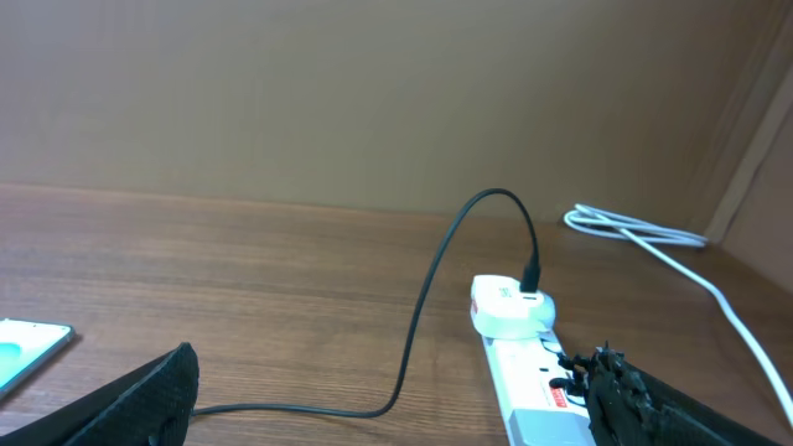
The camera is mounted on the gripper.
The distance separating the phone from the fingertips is 0.370 m.
